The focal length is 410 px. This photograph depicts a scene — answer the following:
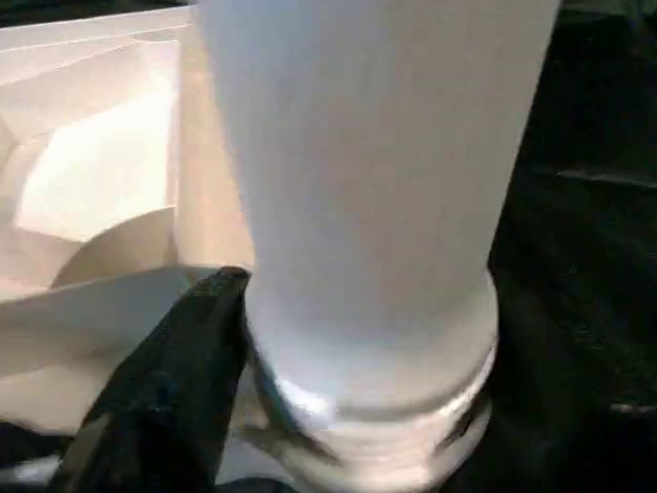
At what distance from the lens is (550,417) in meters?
0.063

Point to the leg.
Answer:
(370,183)

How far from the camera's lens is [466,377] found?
7.1cm

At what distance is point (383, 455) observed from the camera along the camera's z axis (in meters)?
0.076

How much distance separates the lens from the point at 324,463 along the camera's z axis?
3.12 inches

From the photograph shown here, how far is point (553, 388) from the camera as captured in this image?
2.49 inches

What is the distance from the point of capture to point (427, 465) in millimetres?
78

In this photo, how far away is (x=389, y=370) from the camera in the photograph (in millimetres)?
67

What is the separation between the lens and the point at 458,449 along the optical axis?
0.077 m
